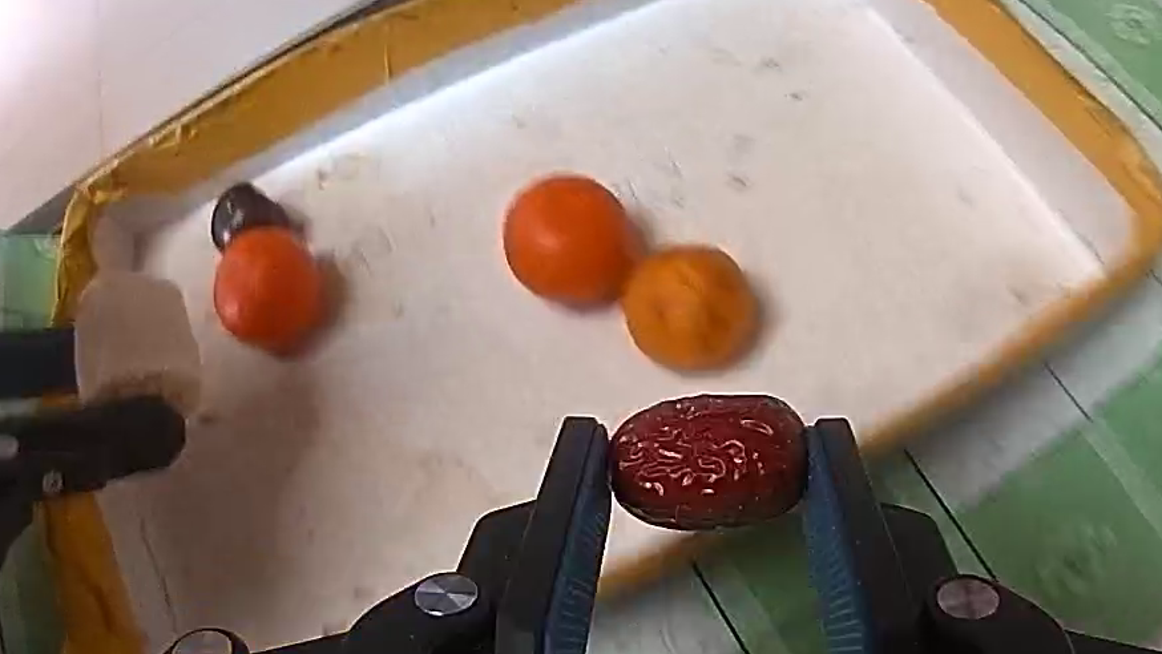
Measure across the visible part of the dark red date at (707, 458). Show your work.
Physical size ~ 2.0 cm
Edges: (707, 396), (707, 529)
Size in the image = 529 - 396 = 133 px
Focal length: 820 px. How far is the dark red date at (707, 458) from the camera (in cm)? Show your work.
Distance = focal length * physical size / size in the image = 820 * 2.0 / 133 = 12.3 cm
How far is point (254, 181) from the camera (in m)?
0.26
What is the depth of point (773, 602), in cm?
18.1
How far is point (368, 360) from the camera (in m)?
0.22
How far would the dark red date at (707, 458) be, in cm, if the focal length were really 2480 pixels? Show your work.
Distance = focal length * physical size / size in the image = 2480 * 2.0 / 133 = 37.3 cm
